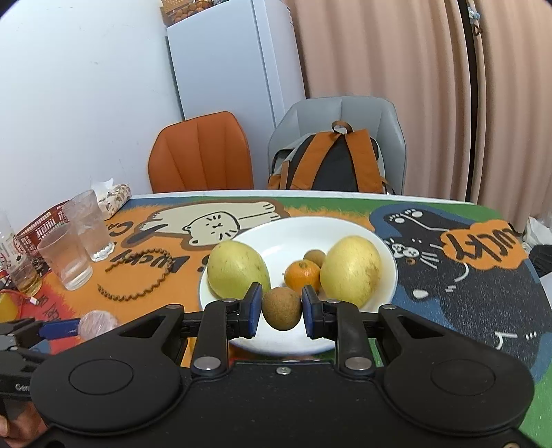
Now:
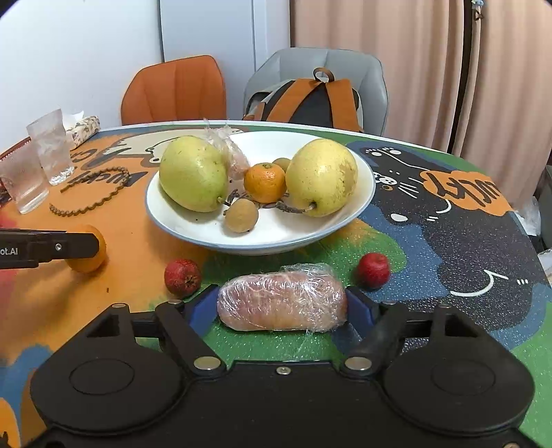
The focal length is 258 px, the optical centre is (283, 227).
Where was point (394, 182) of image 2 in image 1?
[416, 252]
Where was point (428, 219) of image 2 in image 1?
[446, 290]
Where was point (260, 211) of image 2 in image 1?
hidden
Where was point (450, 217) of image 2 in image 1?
[467, 283]
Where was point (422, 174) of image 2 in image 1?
[442, 237]
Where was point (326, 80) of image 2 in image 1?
[345, 132]
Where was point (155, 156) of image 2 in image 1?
[194, 237]
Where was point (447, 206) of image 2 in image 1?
[465, 270]
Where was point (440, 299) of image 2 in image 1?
hidden
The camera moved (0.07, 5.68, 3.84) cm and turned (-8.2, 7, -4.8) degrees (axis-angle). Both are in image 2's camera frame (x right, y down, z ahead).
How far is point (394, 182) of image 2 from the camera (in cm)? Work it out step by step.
Same point in image 1: (416, 252)
Lens distortion: too large to triangulate
Estimated depth ≈ 29.0 cm
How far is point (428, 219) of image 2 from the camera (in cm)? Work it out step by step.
Same point in image 1: (446, 290)
Lens distortion: too large to triangulate
Estimated depth ≈ 23.4 cm
